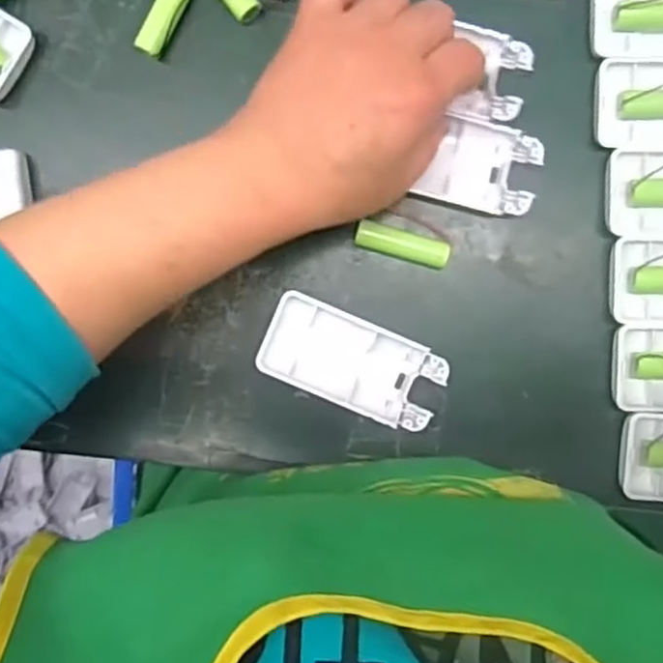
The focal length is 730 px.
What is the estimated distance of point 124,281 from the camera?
0.29 metres

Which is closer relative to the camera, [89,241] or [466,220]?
[89,241]

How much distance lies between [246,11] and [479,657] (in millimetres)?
315

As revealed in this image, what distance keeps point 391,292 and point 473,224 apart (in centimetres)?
5.6

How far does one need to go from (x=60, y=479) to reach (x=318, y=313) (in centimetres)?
82.6

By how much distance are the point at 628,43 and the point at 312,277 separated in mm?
203

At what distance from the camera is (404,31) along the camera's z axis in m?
0.32

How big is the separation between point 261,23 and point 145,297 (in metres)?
0.17

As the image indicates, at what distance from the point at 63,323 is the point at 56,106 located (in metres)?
0.15

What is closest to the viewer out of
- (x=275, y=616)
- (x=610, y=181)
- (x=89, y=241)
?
(x=275, y=616)

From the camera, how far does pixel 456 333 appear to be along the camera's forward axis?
15.44 inches

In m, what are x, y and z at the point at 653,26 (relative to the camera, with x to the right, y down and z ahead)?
(0.166, -0.157, 0.367)

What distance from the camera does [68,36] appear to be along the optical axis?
1.269 ft

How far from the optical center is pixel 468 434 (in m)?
0.40

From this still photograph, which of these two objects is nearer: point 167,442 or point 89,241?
point 89,241

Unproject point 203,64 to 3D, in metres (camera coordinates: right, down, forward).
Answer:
(-0.068, -0.142, 0.385)

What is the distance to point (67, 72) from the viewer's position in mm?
386

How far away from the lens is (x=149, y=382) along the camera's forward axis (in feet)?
1.30

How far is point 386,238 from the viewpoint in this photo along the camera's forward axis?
37.8 cm

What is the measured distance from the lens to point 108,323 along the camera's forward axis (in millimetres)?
306

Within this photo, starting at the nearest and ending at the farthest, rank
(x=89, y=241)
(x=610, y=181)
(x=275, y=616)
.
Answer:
1. (x=275, y=616)
2. (x=89, y=241)
3. (x=610, y=181)

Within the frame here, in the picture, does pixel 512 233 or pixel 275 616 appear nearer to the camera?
pixel 275 616

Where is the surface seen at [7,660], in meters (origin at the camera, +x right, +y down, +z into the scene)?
(-0.097, 0.098, 0.222)
